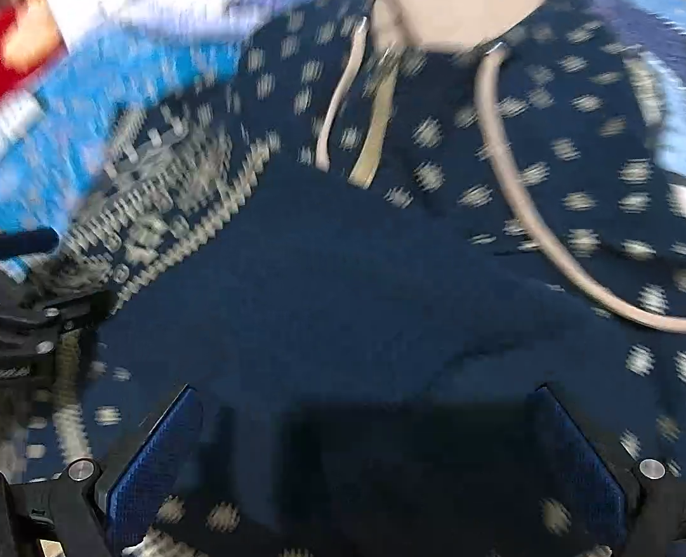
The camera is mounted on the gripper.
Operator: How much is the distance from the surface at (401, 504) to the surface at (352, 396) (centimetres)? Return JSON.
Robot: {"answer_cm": 4.3}
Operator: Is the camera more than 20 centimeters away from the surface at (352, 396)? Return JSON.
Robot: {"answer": false}
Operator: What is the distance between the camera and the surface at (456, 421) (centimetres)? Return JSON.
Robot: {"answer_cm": 12.5}
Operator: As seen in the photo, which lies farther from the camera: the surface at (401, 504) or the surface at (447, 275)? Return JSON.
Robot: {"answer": "surface at (447, 275)"}
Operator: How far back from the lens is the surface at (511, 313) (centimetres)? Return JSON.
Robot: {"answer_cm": 13.6}
